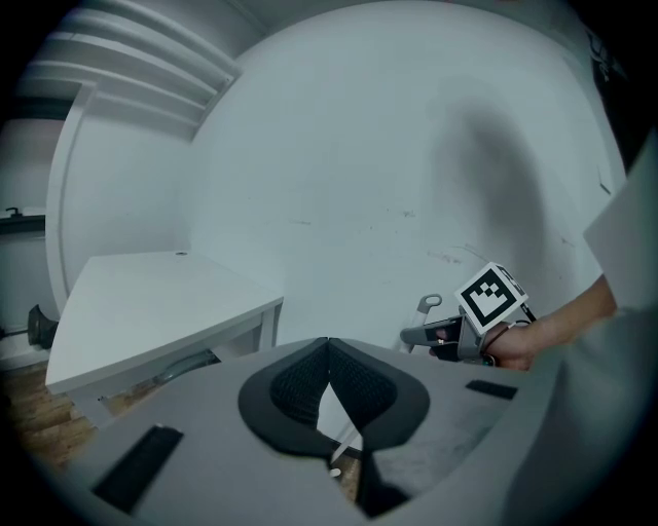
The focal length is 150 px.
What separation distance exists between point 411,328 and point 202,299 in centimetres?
51.5

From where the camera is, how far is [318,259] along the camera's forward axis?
17.61 inches

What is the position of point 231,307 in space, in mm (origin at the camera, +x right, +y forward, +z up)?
(-260, 372, -123)

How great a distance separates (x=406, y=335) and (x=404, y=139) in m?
0.462

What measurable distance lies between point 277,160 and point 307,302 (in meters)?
0.504

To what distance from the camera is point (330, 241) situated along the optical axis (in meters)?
0.427

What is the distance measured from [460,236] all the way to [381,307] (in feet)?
0.854

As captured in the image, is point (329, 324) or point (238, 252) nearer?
point (329, 324)

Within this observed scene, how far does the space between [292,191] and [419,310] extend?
18.61 inches

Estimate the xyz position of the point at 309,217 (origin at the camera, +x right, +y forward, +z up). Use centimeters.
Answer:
(-5.5, 44.7, 13.3)

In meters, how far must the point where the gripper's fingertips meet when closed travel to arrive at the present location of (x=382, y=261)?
0.301

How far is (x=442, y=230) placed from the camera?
31.4 centimetres

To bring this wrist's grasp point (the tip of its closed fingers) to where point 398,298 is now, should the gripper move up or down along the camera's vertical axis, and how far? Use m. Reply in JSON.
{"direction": "down", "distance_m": 0.038}

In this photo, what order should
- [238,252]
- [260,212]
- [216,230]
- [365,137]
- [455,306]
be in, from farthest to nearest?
[216,230] → [238,252] → [260,212] → [365,137] → [455,306]

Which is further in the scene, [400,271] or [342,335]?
[342,335]

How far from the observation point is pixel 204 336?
0.865 ft

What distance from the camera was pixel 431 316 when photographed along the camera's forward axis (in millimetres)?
338

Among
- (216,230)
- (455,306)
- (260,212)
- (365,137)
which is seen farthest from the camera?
(216,230)

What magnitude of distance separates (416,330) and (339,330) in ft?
0.861

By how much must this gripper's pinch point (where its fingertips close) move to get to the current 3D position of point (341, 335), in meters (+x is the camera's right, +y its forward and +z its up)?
(0.032, 0.328, -0.165)

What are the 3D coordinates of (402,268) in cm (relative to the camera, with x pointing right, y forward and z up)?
(18.0, 35.9, -1.6)

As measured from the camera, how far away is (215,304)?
1.192 feet

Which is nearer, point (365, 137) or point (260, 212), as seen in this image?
point (365, 137)

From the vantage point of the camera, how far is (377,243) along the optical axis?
378 mm

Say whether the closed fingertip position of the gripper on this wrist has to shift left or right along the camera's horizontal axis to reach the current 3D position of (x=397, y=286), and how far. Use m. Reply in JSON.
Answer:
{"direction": "right", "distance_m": 0.163}

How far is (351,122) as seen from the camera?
1.218ft

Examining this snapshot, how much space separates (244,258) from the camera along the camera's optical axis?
58.1 cm
